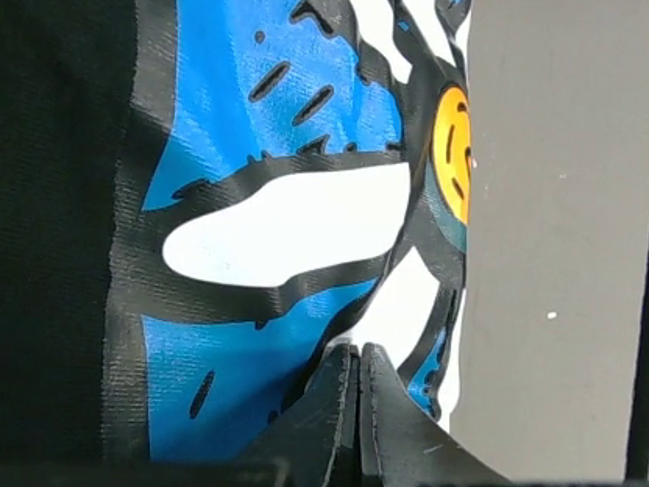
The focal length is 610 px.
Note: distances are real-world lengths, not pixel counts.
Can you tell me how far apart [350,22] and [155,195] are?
5.7 centimetres

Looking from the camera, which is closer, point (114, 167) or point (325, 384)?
point (114, 167)

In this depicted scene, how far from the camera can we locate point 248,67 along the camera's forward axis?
110 millimetres

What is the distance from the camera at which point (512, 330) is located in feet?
0.797

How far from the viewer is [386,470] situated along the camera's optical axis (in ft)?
0.242

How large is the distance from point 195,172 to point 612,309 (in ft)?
0.927

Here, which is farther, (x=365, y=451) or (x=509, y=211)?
(x=509, y=211)

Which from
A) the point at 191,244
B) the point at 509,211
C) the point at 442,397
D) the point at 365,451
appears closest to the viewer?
the point at 365,451

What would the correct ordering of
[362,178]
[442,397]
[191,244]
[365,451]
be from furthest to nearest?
[442,397] > [362,178] > [191,244] > [365,451]

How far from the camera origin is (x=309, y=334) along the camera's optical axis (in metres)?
0.131

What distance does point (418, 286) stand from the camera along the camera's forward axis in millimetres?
153

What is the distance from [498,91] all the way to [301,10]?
5.19 inches

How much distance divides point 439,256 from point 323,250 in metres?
0.042

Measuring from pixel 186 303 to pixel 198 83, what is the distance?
0.120 ft

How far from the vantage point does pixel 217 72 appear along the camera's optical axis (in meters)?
0.105

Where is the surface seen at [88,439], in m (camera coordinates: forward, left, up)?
(0.092, 0.036, -0.030)

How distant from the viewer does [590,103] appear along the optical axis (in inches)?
11.33

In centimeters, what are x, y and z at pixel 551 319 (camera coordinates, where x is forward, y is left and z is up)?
(26.7, -10.2, -3.4)

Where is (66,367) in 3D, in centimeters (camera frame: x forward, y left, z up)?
(8.9, 3.8, -1.8)

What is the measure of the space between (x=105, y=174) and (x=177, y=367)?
3.5cm

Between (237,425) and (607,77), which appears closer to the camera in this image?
(237,425)

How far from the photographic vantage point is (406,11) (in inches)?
5.93

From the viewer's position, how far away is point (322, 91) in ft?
0.397
